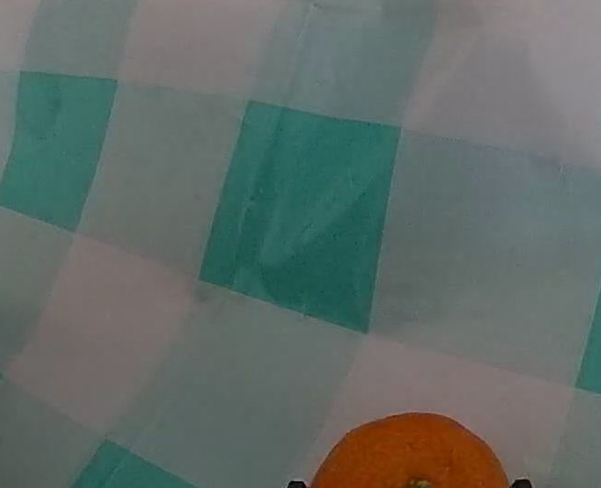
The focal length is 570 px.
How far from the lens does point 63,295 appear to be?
0.185 metres

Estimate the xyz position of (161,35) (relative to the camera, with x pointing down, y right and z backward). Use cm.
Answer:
(-7.0, -4.8, -17.6)

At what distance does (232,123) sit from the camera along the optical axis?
168mm

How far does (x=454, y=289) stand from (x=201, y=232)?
79 millimetres

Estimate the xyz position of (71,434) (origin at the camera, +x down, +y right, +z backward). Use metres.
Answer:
(0.051, -0.069, -0.149)

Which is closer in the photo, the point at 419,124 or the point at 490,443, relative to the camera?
the point at 490,443

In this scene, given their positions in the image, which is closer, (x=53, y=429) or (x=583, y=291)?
(x=583, y=291)

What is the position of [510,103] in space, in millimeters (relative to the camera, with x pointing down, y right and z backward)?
(-36, 49, -129)

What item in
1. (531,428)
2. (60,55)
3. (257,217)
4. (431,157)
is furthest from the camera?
(60,55)

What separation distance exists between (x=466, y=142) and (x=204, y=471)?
105mm

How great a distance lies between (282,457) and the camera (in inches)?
5.19

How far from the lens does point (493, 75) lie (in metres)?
0.130

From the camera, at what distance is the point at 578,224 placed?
0.126 metres

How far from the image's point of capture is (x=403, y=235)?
14.5 centimetres

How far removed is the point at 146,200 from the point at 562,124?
0.127 meters

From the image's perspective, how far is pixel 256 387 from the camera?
0.148 meters

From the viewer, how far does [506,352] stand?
0.127 meters

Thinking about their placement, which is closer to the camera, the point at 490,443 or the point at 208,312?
the point at 490,443

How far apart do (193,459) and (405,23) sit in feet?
0.410

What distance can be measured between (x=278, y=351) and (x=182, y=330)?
3.2 centimetres

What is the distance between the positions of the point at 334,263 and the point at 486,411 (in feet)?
0.187

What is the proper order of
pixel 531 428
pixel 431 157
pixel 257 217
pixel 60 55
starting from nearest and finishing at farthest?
pixel 531 428 → pixel 431 157 → pixel 257 217 → pixel 60 55

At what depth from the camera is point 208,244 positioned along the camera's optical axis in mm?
172
